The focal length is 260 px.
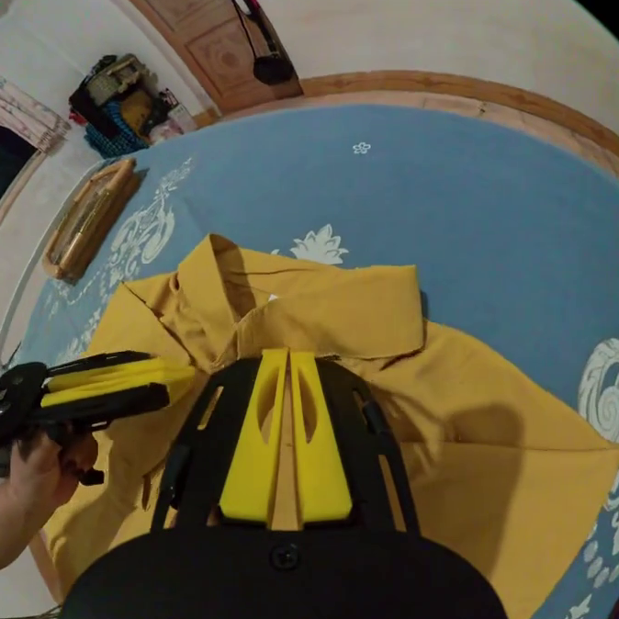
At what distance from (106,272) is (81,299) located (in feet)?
0.443

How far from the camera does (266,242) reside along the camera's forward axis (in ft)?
1.203

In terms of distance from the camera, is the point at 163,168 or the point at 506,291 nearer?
the point at 506,291

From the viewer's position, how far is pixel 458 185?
304mm

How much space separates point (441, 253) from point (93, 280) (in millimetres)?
804

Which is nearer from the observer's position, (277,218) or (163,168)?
(277,218)

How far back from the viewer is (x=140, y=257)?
0.497 metres

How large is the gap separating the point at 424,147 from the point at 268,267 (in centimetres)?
31.2

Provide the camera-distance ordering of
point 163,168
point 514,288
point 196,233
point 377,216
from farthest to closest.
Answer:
1. point 163,168
2. point 196,233
3. point 377,216
4. point 514,288

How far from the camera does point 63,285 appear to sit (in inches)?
26.91

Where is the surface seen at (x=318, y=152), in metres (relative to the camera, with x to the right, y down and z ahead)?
(0.019, -0.277, 0.419)

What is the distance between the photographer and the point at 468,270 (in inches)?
10.13

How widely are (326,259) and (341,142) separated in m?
0.252

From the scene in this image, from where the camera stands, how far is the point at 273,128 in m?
0.519

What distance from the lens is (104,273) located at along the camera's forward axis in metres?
0.552

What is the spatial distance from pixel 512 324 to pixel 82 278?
1.000m

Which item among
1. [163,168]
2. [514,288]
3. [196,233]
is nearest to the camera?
[514,288]

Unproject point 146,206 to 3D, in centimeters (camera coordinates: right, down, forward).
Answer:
(-43.2, -30.1, 59.8)

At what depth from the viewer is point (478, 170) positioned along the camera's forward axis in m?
0.304

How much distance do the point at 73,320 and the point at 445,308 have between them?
854 mm

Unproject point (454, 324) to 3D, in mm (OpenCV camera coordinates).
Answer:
(147, 10, 241)

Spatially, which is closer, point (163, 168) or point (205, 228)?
point (205, 228)

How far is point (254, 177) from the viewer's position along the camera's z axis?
1.475ft
